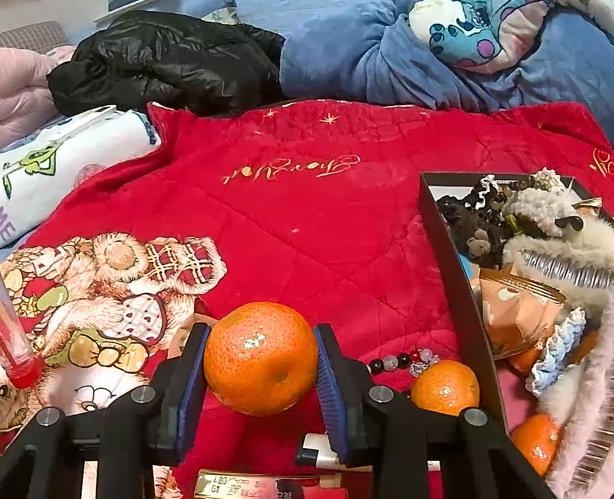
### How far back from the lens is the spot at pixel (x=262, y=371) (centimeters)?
around 9.3 cm

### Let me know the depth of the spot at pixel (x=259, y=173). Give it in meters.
around 0.425 m

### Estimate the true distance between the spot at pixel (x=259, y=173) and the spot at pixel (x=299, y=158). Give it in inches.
around 2.8 in

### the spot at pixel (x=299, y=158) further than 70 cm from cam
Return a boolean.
false

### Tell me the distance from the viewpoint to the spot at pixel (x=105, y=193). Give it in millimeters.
around 402 mm

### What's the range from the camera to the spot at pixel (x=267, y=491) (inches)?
around 5.1 in

